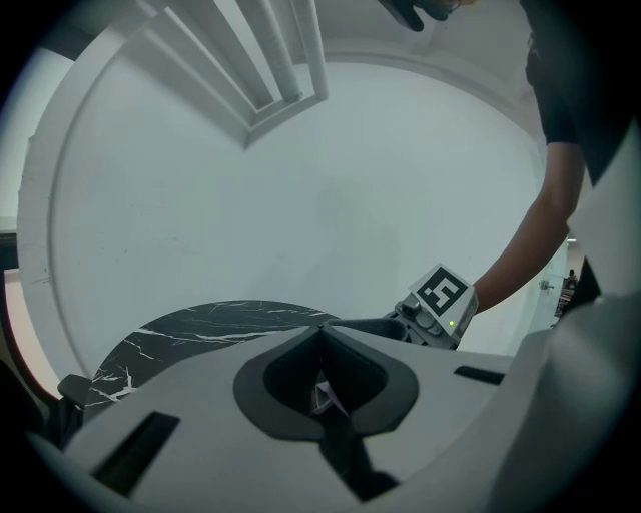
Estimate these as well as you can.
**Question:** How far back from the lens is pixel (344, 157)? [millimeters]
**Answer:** 739 mm.

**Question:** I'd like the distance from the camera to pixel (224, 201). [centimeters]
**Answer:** 83.2 cm.

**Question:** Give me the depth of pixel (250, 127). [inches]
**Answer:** 31.6 in.

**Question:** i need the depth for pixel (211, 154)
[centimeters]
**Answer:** 60.9 cm.

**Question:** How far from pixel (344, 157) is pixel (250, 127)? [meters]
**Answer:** 0.700 m.

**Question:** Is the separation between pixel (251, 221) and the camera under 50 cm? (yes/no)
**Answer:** No.

